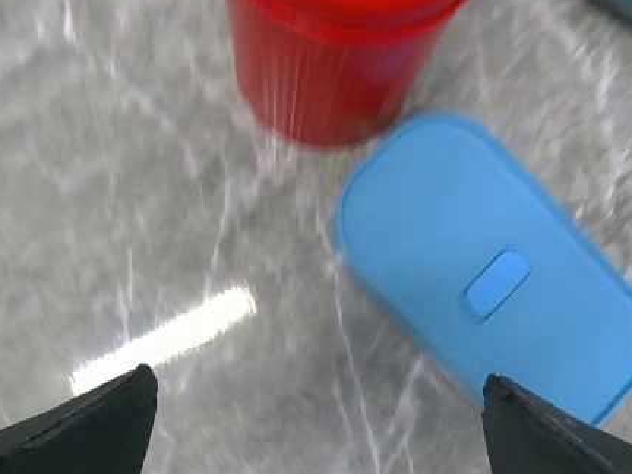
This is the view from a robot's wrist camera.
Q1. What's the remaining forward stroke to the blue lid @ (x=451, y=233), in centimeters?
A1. 14.3 centimeters ahead.

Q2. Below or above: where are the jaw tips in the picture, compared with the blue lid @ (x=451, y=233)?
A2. In the picture, the jaw tips are below the blue lid @ (x=451, y=233).

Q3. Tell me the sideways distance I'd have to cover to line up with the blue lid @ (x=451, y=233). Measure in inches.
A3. I'd say 2.4 inches to the right.

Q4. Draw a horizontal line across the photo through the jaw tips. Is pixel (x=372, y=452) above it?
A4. No.

